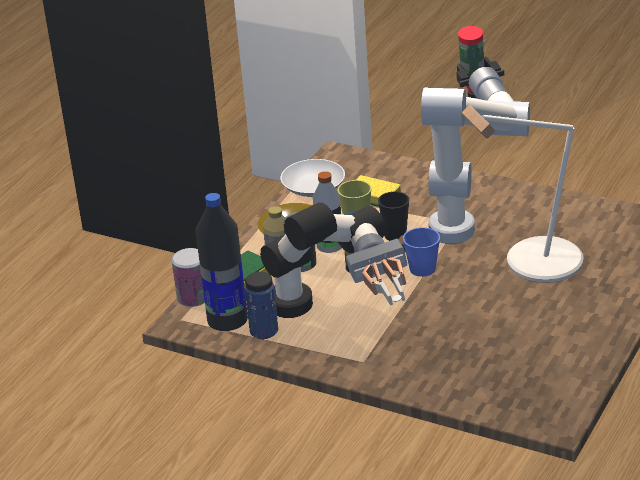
please estimate depth for the cup at (x=394, y=213)
Report lengths in cm. No need to be exact. Write numbers in words.
=> three hundred seventy-four centimetres
Depth estimate for the bowl at (x=307, y=175), please. Report lengths in cm. No need to be exact. Write numbers in words.
=> four hundred four centimetres
What's the depth to the bottle at (x=221, y=267)? Report lengths in cm. No need to be exact. Write numbers in words.
=> three hundred forty-six centimetres
Which is closer to where the photo was taken from, pixel (x=300, y=173) or pixel (x=579, y=184)?
=> pixel (x=300, y=173)
Check if pixel (x=443, y=199) is closer to camera than pixel (x=246, y=217). Write 1 for yes and 0 for no.
=> 1
How far apart, point to point, are the bowl at (x=307, y=175) and the cup at (x=394, y=213)? Report lengths in cm. No need to be exact. Write numbers in words.
=> thirty-eight centimetres
How far does pixel (x=388, y=222) lie from the point of view of this shot? Report lengths in cm. No need to be exact. Write numbers in words.
=> three hundred seventy-six centimetres
